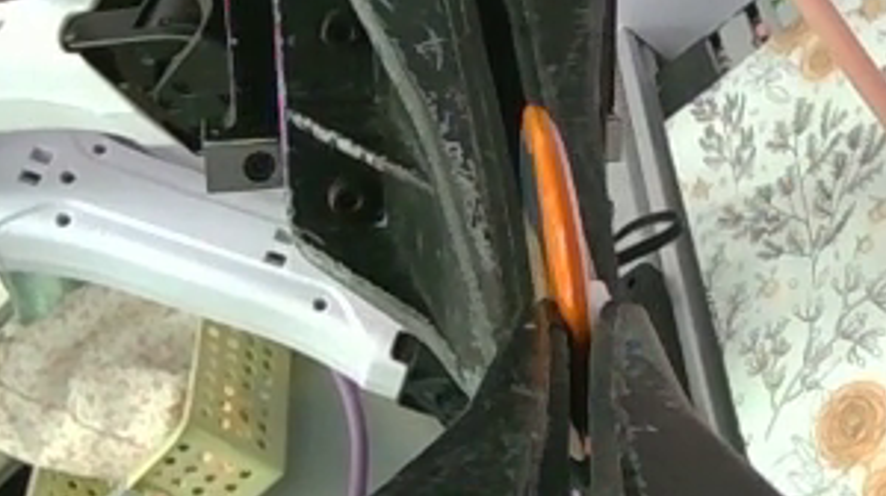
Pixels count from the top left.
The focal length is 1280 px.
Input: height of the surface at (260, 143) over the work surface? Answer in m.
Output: 0.339 m
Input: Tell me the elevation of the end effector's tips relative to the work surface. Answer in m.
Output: 0.329 m
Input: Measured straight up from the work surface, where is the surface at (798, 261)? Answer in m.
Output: 0.000 m
